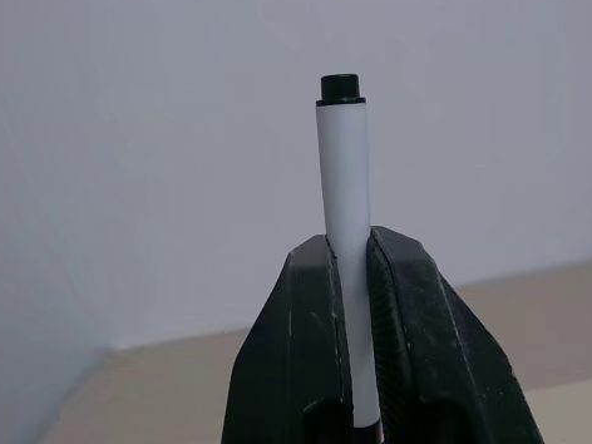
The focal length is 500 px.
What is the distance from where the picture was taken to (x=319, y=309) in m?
0.071

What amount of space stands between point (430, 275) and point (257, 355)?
0.096 feet

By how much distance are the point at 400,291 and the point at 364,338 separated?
0.087 feet

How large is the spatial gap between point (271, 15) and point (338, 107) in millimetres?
424

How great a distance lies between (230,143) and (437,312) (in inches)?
18.01

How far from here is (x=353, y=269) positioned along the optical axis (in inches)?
3.70

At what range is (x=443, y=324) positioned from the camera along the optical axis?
0.067 m

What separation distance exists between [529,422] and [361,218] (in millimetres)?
45

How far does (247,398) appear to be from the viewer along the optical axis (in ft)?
0.202

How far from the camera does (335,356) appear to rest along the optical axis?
0.063m

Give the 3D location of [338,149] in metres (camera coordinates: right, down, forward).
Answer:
(0.008, -0.013, 0.090)

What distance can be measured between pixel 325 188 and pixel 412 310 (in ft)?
0.108

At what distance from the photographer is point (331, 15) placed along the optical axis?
0.470 meters

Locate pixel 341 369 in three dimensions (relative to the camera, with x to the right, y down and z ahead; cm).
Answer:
(0.6, 1.8, 6.2)

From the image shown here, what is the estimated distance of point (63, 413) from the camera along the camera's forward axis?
49.8 cm

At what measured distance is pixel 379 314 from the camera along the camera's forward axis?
0.077 meters

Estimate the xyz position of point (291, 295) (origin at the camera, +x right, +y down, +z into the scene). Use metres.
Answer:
(-0.001, 0.011, 0.075)

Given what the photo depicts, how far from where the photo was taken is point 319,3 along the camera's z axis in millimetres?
466
